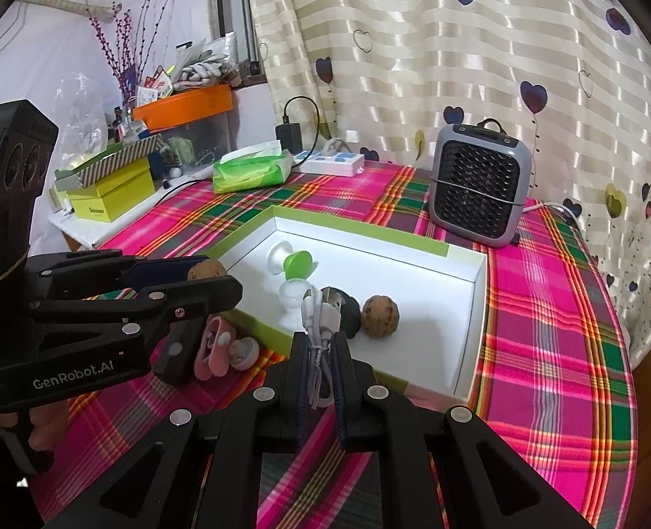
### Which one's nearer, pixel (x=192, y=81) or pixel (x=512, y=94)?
pixel (x=512, y=94)

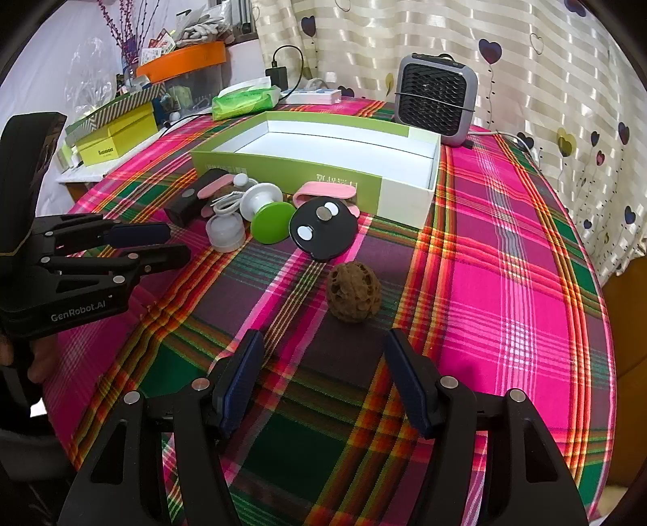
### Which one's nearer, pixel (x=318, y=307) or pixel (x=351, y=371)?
pixel (x=351, y=371)

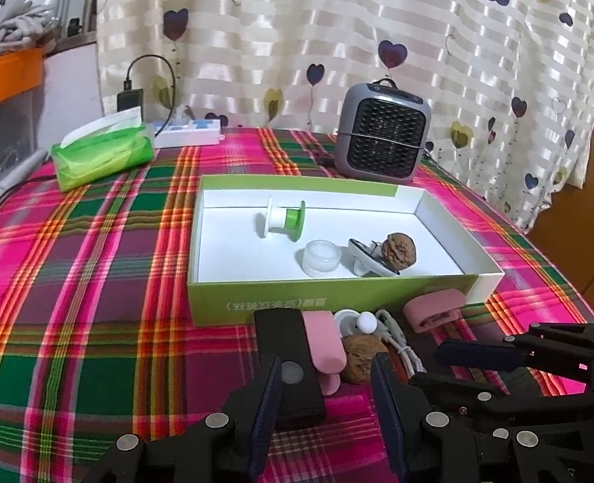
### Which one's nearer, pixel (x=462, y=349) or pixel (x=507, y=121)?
pixel (x=462, y=349)

